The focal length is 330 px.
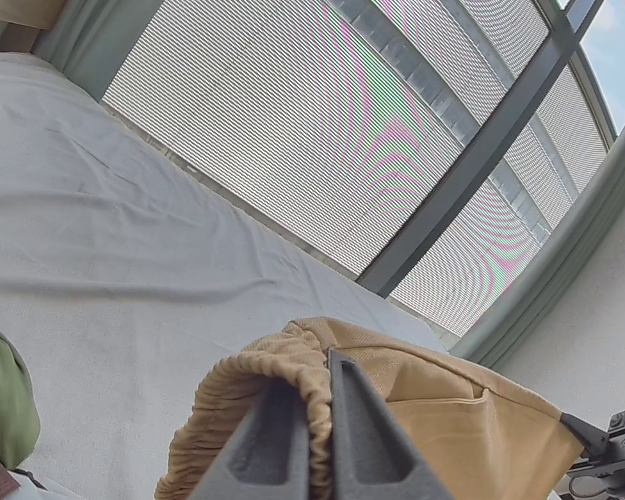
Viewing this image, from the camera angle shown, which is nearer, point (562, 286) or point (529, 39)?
point (529, 39)

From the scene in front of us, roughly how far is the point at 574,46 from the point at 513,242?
1077 mm

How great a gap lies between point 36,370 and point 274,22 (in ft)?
3.807

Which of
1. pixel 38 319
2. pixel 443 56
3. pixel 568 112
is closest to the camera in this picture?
pixel 38 319

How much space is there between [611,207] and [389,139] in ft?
5.109

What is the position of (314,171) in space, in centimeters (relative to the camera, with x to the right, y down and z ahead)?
(0.6, -30.8, 128.1)

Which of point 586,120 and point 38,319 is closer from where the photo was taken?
point 38,319

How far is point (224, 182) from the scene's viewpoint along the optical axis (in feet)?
3.930

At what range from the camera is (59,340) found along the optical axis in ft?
1.005

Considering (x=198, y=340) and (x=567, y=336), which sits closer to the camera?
(x=198, y=340)

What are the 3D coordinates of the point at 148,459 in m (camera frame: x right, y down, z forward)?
(-0.157, 0.213, 0.289)

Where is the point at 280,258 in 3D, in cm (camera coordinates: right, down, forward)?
(-9.7, 2.8, 101.2)

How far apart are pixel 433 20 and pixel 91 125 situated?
130.7 centimetres

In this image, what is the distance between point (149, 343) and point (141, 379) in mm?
59

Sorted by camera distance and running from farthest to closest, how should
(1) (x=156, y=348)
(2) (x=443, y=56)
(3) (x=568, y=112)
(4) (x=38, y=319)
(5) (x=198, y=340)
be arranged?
(3) (x=568, y=112) → (2) (x=443, y=56) → (5) (x=198, y=340) → (1) (x=156, y=348) → (4) (x=38, y=319)

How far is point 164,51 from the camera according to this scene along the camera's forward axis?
91.8 centimetres

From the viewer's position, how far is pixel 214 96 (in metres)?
1.040

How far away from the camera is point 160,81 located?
37.88 inches

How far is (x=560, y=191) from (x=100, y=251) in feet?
6.911

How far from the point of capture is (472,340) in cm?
175.0

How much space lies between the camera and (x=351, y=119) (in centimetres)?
121.8

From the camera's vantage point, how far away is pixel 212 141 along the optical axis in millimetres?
1112

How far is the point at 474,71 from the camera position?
1.255m
